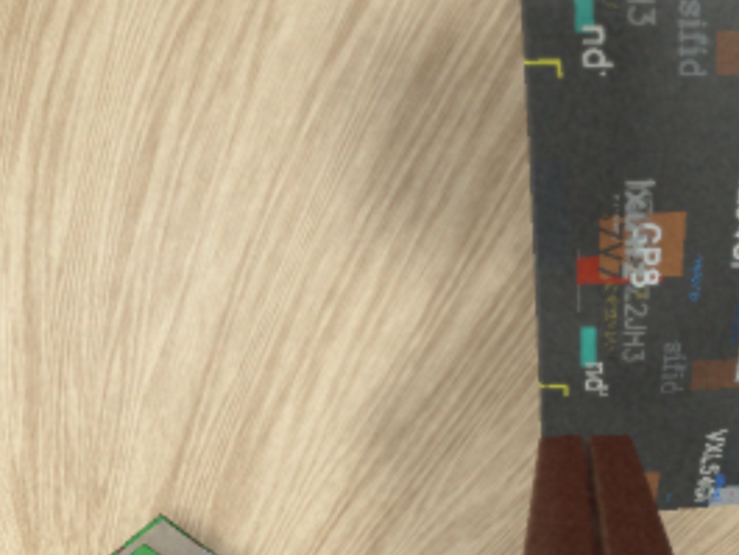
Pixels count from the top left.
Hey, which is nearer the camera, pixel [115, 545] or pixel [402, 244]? pixel [402, 244]
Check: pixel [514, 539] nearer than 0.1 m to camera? Nope.
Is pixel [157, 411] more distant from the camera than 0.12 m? Yep.
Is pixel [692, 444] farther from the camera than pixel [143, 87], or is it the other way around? pixel [143, 87]
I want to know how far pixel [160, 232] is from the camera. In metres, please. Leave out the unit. 0.167
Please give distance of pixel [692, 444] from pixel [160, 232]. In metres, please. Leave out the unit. 0.142
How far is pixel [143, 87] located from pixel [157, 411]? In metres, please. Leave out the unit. 0.108
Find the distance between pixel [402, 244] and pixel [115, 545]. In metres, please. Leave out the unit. 0.217
